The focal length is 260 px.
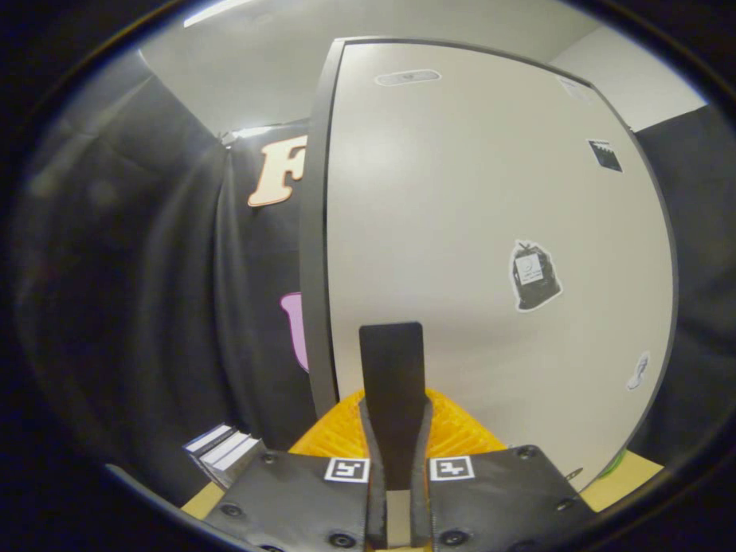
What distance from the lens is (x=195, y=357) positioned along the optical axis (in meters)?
0.652

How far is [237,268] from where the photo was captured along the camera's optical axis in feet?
2.599

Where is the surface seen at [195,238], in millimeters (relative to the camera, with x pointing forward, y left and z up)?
(727, 580, 145)

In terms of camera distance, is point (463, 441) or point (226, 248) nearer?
point (463, 441)

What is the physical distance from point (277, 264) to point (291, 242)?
0.296ft

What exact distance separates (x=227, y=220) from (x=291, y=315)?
1.513 feet

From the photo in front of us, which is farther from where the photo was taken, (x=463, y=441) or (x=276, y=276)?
(x=276, y=276)

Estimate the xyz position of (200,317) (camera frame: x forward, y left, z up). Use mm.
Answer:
(712, 549, -146)

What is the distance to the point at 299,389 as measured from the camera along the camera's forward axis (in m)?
0.718

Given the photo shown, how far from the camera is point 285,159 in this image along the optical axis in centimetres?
82.9

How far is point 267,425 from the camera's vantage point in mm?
702

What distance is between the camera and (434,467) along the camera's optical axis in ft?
0.189

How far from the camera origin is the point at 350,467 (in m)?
0.061

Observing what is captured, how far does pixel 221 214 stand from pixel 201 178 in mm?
186

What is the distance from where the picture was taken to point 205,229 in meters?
0.777

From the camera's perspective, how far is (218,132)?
2.639 ft

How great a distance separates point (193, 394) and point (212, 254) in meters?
0.540

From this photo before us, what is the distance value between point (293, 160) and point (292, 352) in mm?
729

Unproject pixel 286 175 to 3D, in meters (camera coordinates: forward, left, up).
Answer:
(0.815, 0.291, 0.396)

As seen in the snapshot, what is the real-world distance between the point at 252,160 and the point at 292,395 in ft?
3.218

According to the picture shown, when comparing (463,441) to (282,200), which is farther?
(282,200)
